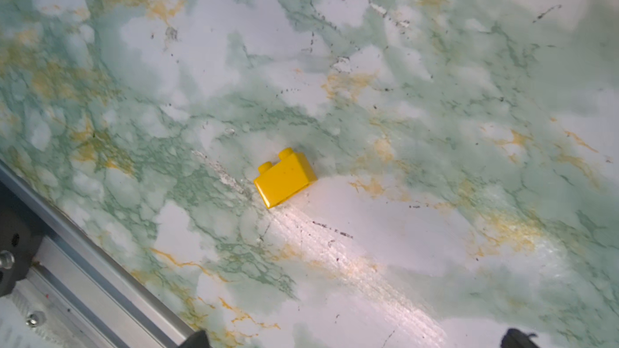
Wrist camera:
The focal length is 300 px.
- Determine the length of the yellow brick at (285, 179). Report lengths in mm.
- I make the yellow brick at (285, 179) about 35 mm.
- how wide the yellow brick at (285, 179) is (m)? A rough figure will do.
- Just about 0.02 m.
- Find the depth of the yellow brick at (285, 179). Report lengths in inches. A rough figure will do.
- The depth is 7 in.
